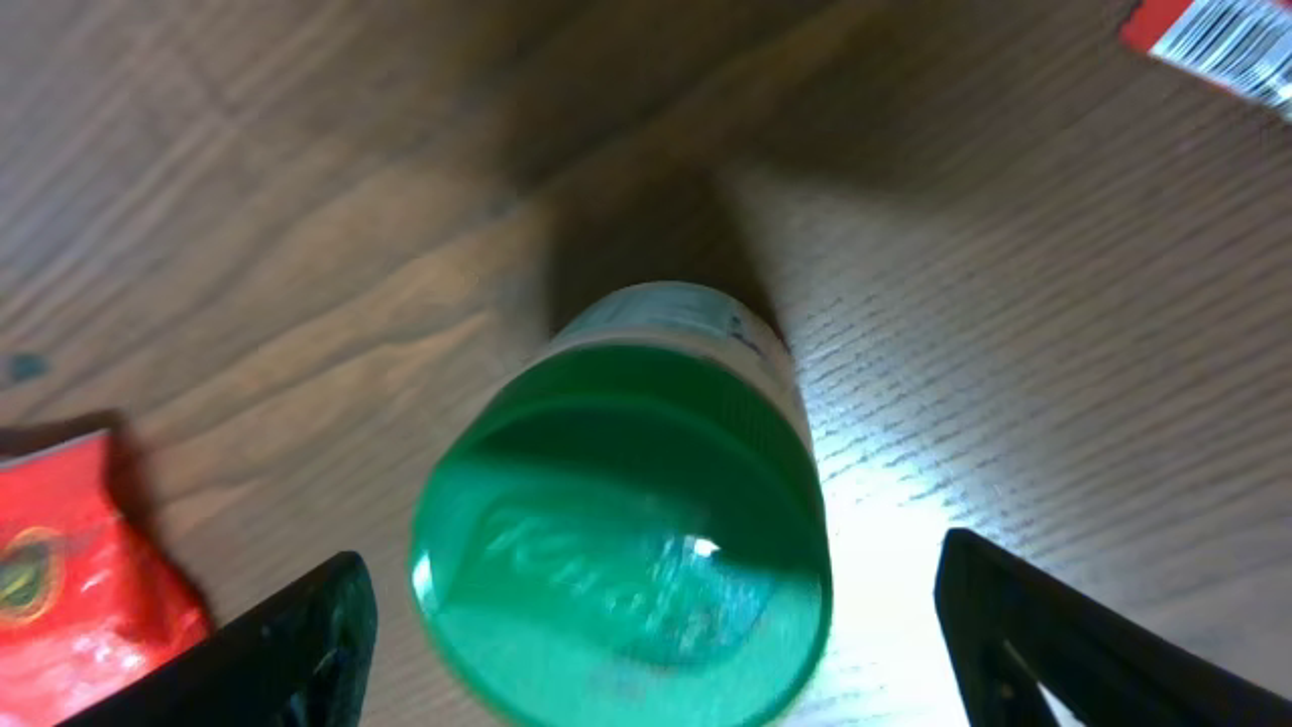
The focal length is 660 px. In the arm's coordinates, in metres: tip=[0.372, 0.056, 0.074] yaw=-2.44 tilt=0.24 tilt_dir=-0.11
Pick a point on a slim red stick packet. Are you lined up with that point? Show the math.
Slim red stick packet: at (1222, 39)
Going straight down, the gripper lands at: (638, 601)
Offset right in the image ≈ 0.106 m
Offset up in the image ≈ 0.090 m
Image right, in the arm's axes = (cos(yaw), sin(yaw)) = (cos(-2.44), sin(-2.44)) = (-0.764, -0.645)
Image up, in the arm's axes = (-sin(yaw), cos(yaw)) = (0.645, -0.764)
Move = offset right × image right + offset up × image up = 0.106 × (-0.764, -0.645) + 0.090 × (0.645, -0.764) = (-0.023, -0.137) m
New position = tip + move = (0.372, 0.056) + (-0.023, -0.137) = (0.349, -0.081) m
Length of the move = √((-0.023)² + (-0.137)²) = 0.139 m
Lined up (within 0.02 m)? 0.139 ≥ 0.02, so no
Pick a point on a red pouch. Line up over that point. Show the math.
Red pouch: at (101, 612)
Going straight down, the gripper lands at: (638, 601)
Offset right in the image ≈ -0.179 m
Offset up in the image ≈ -0.070 m
Image right, in the arm's axes = (cos(yaw), sin(yaw)) = (cos(-2.44), sin(-2.44)) = (-0.764, -0.645)
Image up, in the arm's axes = (-sin(yaw), cos(yaw)) = (0.645, -0.764)
Move = offset right × image right + offset up × image up = -0.179 × (-0.764, -0.645) + (-0.070) × (0.645, -0.764) = (0.092, 0.169) m
New position = tip + move = (0.372, 0.056) + (0.092, 0.169) = (0.464, 0.225) m
Length of the move = √(0.092² + 0.169²) = 0.192 m
Lined up already (within 0.02 m)? 0.192 ≥ 0.02, so no
